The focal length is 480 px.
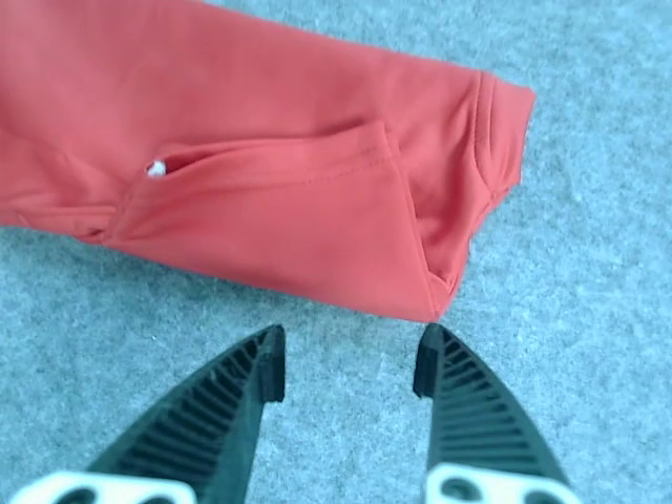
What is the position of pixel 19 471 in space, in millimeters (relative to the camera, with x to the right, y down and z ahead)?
(-125, 91, 192)

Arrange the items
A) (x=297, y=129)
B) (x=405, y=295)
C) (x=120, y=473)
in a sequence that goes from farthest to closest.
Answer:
(x=297, y=129) > (x=405, y=295) > (x=120, y=473)

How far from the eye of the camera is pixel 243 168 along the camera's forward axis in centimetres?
19.1

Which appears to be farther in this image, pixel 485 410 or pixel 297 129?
pixel 297 129

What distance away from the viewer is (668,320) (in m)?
0.21

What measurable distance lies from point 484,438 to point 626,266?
17.6 centimetres

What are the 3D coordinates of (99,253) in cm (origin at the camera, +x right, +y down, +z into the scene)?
(-10.5, 0.3, 21.9)

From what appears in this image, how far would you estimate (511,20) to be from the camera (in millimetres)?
261

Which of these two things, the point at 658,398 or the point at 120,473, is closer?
the point at 120,473

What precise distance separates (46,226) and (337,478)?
158 mm

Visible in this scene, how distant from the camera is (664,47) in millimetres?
258

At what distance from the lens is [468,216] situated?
0.20m

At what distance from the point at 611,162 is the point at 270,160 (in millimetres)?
169

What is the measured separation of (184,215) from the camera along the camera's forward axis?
7.38 inches

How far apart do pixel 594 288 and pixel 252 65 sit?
0.18 m

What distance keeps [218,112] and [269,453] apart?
0.15 m

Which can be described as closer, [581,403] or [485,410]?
[485,410]

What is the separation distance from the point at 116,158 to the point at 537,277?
19.3cm

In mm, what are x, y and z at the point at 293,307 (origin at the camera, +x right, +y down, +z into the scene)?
(-16, 27, 212)

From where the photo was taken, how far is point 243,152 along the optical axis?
193 millimetres

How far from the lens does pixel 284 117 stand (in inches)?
8.33

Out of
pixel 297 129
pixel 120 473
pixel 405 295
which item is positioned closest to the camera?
pixel 120 473

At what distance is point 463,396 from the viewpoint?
0.320 feet
